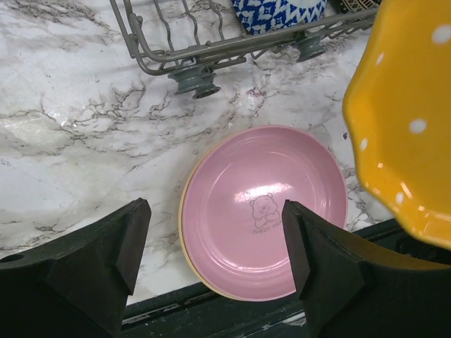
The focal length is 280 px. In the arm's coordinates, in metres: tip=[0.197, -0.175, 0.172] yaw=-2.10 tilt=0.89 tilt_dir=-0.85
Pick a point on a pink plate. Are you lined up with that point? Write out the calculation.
Pink plate: at (266, 165)
Going straight down, the gripper lands at: (167, 183)
Offset right in the image ≈ 0.113 m
Offset up in the image ≈ 0.019 m
Image right, in the arm's axes = (cos(yaw), sin(yaw)) = (cos(-2.10), sin(-2.10)) = (-0.505, -0.863)
Image up, in the arm's axes = (-sin(yaw), cos(yaw)) = (0.863, -0.505)
Move = offset right * image right + offset up * image up = 0.113 * (-0.505, -0.863) + 0.019 * (0.863, -0.505) = (-0.041, -0.107) m
New position = tip + move = (0.197, -0.175) + (-0.041, -0.107) = (0.156, -0.282) m
Length of the move = sqrt((-0.041)^2 + (-0.107)^2) = 0.115 m
Lined up (within 0.02 m)? 0.115 >= 0.02, so no
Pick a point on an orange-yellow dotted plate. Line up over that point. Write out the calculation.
Orange-yellow dotted plate: at (397, 105)
Going straight down, the gripper lands at: (167, 183)
Offset right in the image ≈ 0.083 m
Offset up in the image ≈ 0.053 m
Image right, in the arm's axes = (cos(yaw), sin(yaw)) = (cos(-2.10), sin(-2.10)) = (-0.505, -0.863)
Image up, in the arm's axes = (-sin(yaw), cos(yaw)) = (0.863, -0.505)
Move = offset right * image right + offset up * image up = 0.083 * (-0.505, -0.863) + 0.053 * (0.863, -0.505) = (0.004, -0.098) m
New position = tip + move = (0.197, -0.175) + (0.004, -0.098) = (0.201, -0.273) m
Length of the move = sqrt(0.004^2 + (-0.098)^2) = 0.098 m
Lined up before moving (within 0.02 m)? 0.098 >= 0.02, so no
